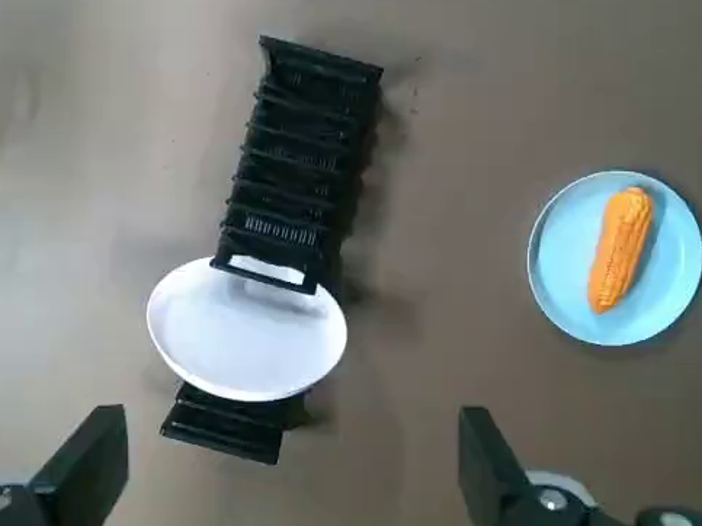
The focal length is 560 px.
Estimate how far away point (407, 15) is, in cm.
59.4
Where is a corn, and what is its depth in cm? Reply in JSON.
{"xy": [627, 215], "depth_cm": 56.2}
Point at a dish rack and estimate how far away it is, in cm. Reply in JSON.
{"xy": [291, 205], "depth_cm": 57.7}
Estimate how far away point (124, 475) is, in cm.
13.5
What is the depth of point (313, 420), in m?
0.621
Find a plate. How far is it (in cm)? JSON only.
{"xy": [566, 230], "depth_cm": 60.1}
